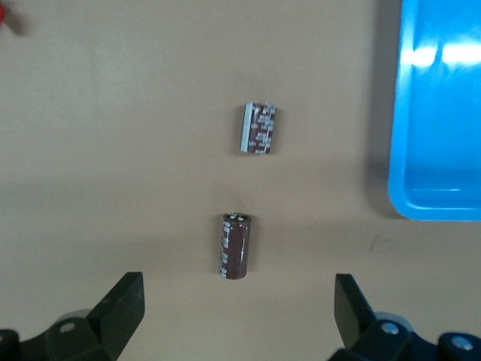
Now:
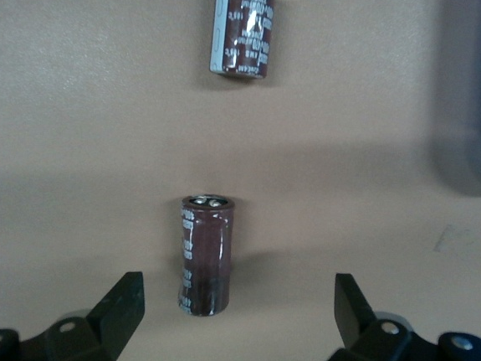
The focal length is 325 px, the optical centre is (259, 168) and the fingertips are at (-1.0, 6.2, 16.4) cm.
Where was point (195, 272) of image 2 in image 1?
[229, 255]
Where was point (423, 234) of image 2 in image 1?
[362, 240]
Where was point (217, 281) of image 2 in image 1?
[241, 260]
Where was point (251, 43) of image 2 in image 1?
[262, 139]
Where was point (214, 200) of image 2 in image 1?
[240, 216]
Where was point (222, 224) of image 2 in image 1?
[244, 230]
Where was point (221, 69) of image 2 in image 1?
[246, 151]
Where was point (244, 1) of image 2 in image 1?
[259, 119]
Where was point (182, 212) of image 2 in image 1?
[223, 222]
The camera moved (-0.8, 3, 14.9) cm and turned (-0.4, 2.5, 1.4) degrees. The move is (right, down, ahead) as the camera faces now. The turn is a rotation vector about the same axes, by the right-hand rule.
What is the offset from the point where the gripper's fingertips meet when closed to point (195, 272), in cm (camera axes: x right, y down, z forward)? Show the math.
In image 1: (229, 255)
Lens distortion: small
Without the rotation = (229, 255) rotated by (0.4, -2.5, -1.4) degrees = (217, 254)
Parallax in x = 217 − 195 = 22 px
Pixels from centre = 217 − 259 = -42 px
Depth = (focal length × move right − pixels from centre × move ahead) ÷ parallax = (325 × (-0.8) − (-42) × 14.9) ÷ 22 = (-260 − (-625.8)) ÷ 22 = 365.8 ÷ 22 = 16.6 cm
Right of the camera = (x − centre x) × depth ÷ focal length = (195 − 259) × 16.6 ÷ 325 = -3.3 cm
Down from the camera = (y − centre y) × depth ÷ focal length = (272 − 168) × 16.6 ÷ 325 = 5.3 cm
Offset = (right, down, depth) − fingertips = (-3.3, 5.3, 16.6) − (-1.0, 6.2, 16.4) = (-2.3, -0.9, 0.2) cm
Between the fingers? maybe
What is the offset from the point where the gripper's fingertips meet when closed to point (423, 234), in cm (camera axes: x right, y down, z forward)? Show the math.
In image 1: (362, 240)
Lens distortion: small
Without the rotation = (362, 240) rotated by (0.4, -2.5, -1.4) degrees = (348, 234)
Parallax in x = 348 − 423 = -75 px
Pixels from centre = 348 − 259 = 89 px
Depth = (focal length × move right − pixels from centre × move ahead) ÷ parallax = (325 × (-0.8) − 89 × 14.9) ÷ (-75) = (-260 − 1326.1) ÷ (-75) = -1586.1 ÷ (-75) = 21.1 cm
Right of the camera = (x − centre x) × depth ÷ focal length = (423 − 259) × 21.1 ÷ 325 = 10.6 cm
Down from the camera = (y − centre y) × depth ÷ focal length = (234 − 168) × 21.1 ÷ 325 = 4.3 cm
Offset = (right, down, depth) − fingertips = (10.6, 4.3, 21.1) − (-1.0, 6.2, 16.4) = (11.6, -1.9, 4.7) cm
Between the fingers? no
